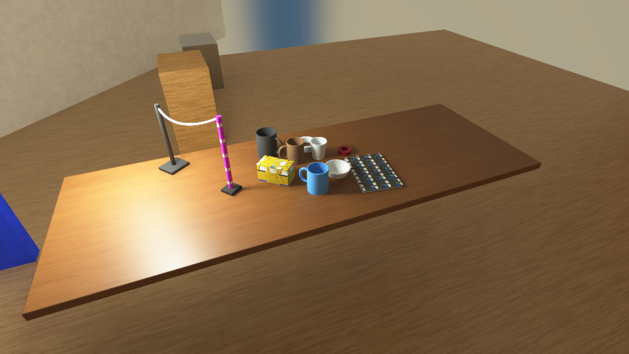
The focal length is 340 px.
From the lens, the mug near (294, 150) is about 1.37 m away.
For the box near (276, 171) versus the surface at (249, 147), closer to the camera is the box near (276, 171).
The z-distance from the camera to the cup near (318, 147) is 1.40 m.
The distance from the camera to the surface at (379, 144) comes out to 1.55 m.
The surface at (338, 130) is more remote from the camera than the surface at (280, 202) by 0.43 m.
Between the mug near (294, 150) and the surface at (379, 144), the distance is 0.41 m.
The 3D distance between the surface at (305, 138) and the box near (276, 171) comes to 0.33 m.
